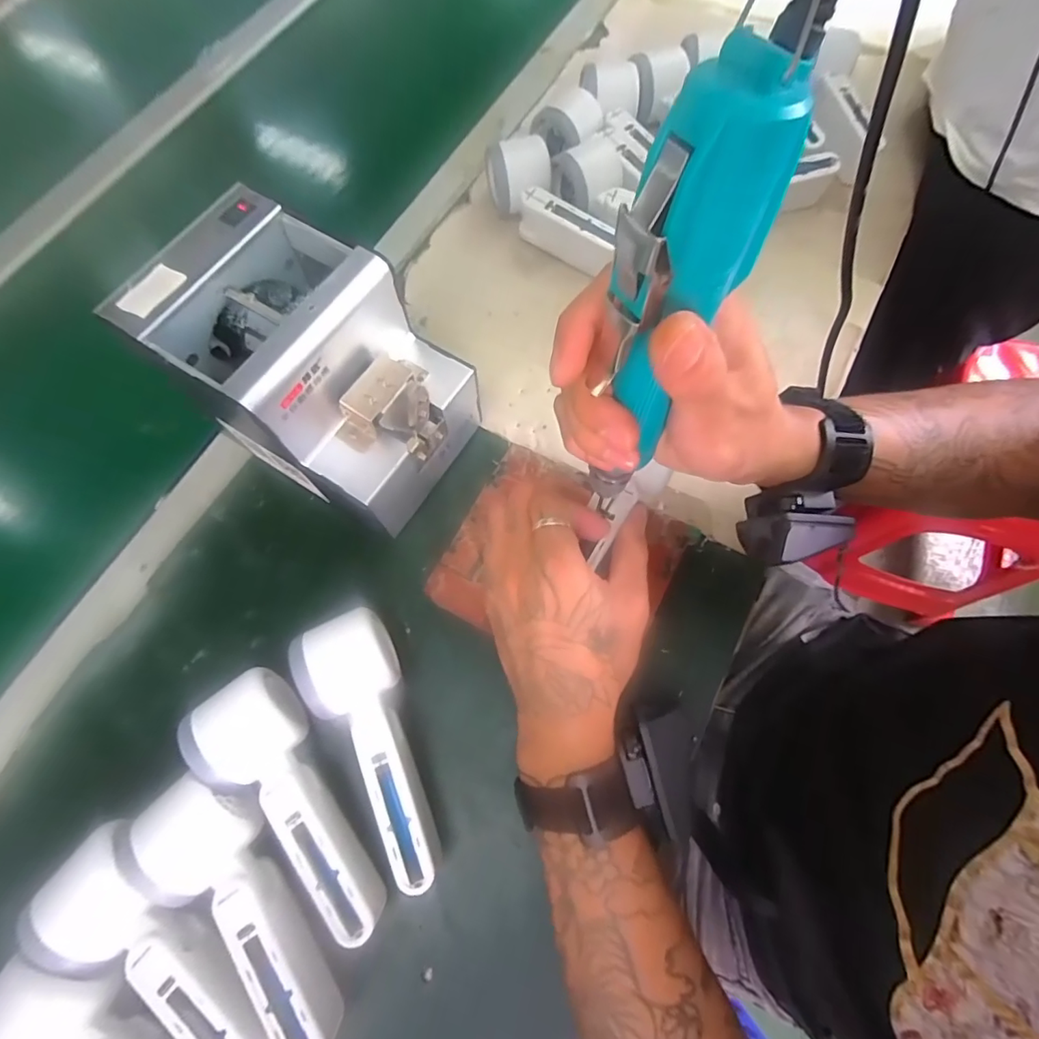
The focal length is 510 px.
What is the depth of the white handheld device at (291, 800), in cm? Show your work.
Edges: (197, 705), (379, 918)
Physical size ≈ 17.0 cm
Size in the image = sqrt((379 - 197)^2 + (918 - 705)^2) = 280 px
Depth = focal length * physical size / size in the image = 510 * 17.0 / 280 = 31.0 cm
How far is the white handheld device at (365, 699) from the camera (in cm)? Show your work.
Edges: (303, 632), (430, 887)
Physical size ≈ 18.2 cm
Size in the image = sqrt((430 - 303)^2 + (887 - 632)^2) = 285 px
Depth = focal length * physical size / size in the image = 510 * 18.2 / 285 = 32.6 cm
